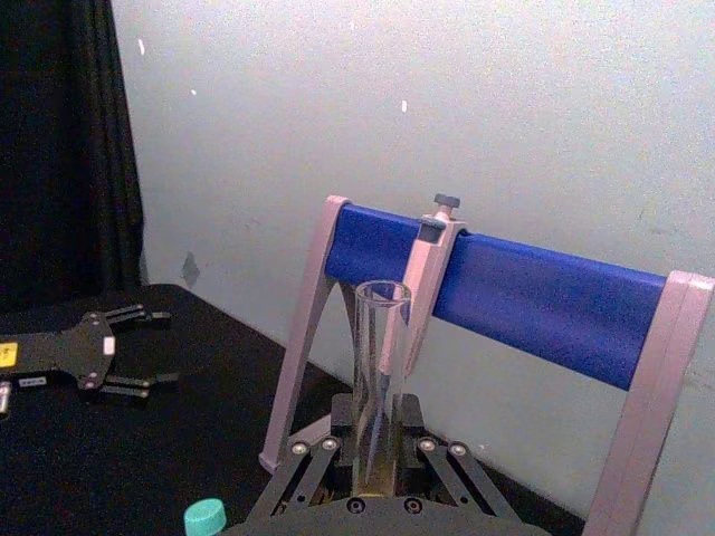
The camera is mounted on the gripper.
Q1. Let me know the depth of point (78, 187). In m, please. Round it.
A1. About 0.91 m

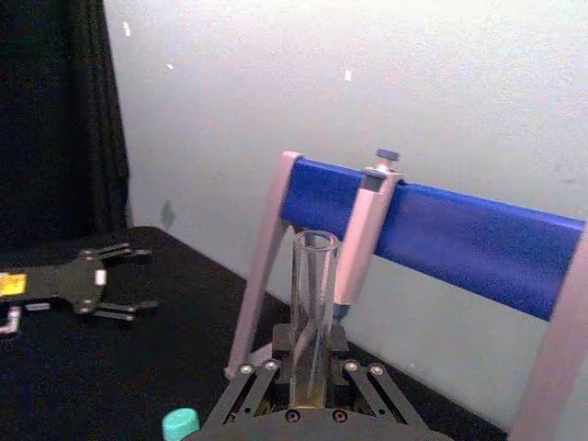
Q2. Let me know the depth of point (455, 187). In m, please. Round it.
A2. About 0.38 m

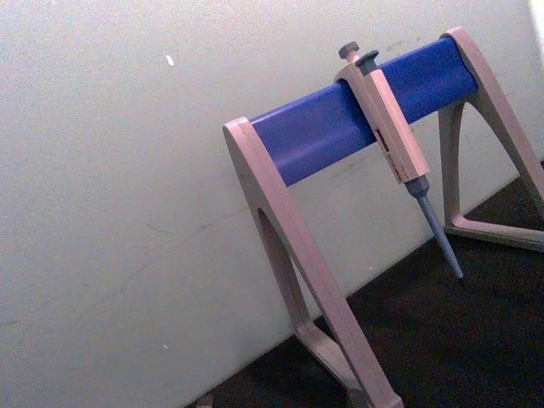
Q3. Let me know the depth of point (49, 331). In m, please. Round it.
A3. About 0.34 m

